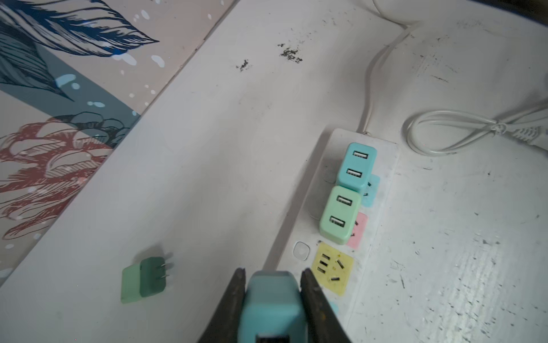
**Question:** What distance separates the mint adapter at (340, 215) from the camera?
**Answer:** roughly 16.3 cm

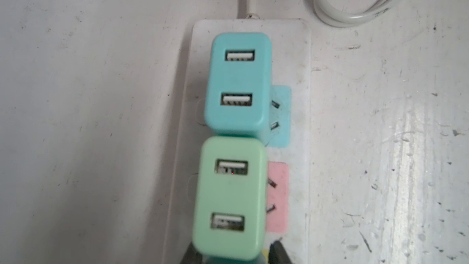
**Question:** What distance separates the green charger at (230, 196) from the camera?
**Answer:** roughly 8.6 cm

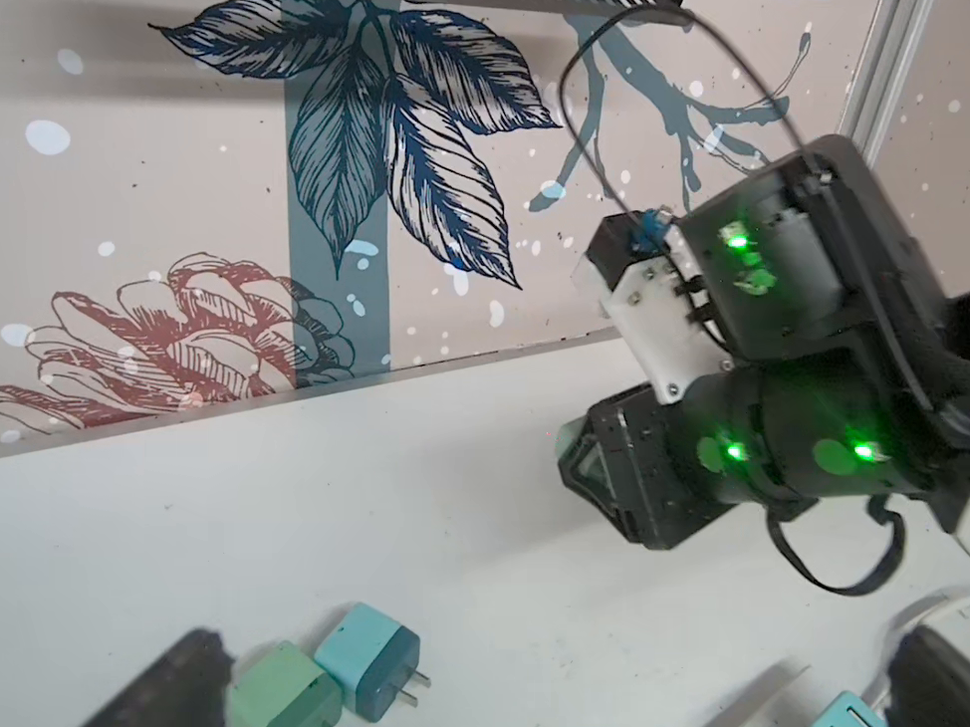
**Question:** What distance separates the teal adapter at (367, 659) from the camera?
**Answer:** roughly 36.6 cm

